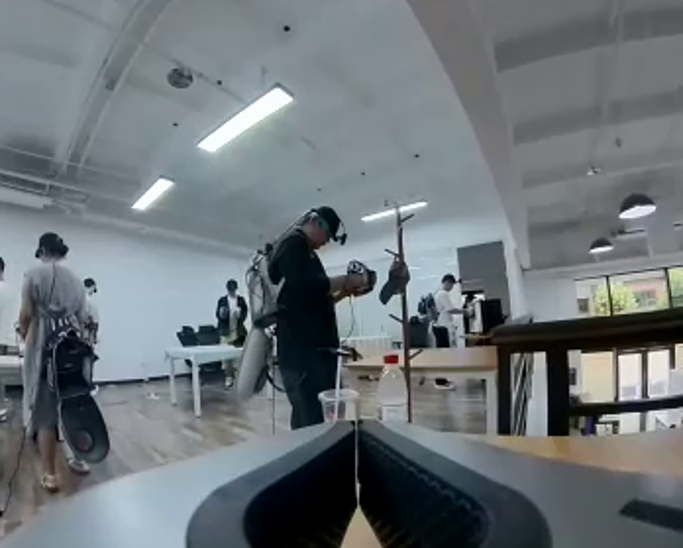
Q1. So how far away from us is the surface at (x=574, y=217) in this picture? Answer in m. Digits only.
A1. 6.31

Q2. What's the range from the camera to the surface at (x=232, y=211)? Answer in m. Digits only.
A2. 6.66

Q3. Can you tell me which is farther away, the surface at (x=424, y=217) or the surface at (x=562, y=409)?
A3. surface at (x=424, y=217)

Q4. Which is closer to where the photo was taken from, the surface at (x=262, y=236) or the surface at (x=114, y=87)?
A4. surface at (x=114, y=87)

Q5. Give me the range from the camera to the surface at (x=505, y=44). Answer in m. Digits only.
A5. 2.50

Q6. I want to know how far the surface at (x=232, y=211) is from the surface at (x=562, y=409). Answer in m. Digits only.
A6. 7.04

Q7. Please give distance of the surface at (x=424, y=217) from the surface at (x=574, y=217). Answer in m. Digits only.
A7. 4.20

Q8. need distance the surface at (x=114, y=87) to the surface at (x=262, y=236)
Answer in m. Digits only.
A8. 5.13

